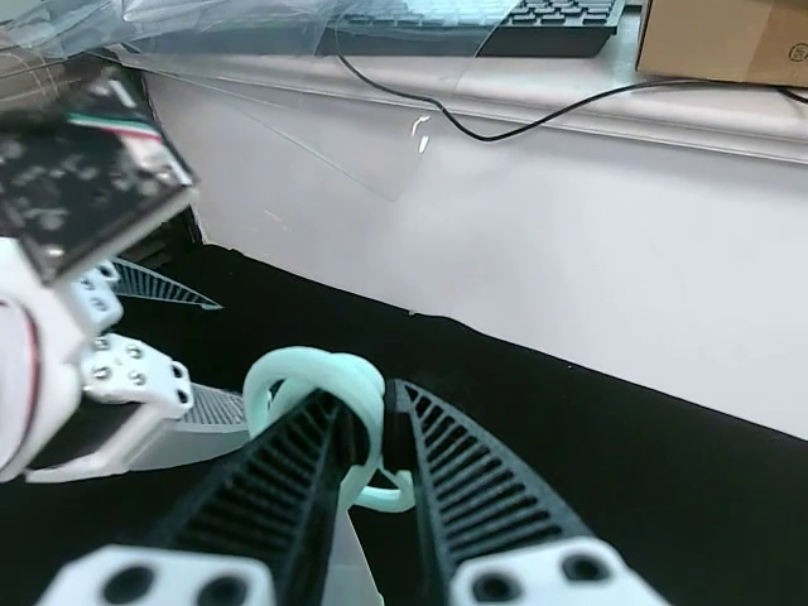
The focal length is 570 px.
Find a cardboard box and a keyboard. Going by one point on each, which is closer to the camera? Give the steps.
Cardboard box: at (721, 37), depth ≈ 30.1 cm
Keyboard: at (505, 24), depth ≈ 39.6 cm
Depths: 30.1 < 39.6
Answer: cardboard box
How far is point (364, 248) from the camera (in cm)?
61.9
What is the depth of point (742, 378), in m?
0.457
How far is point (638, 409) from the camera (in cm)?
50.6
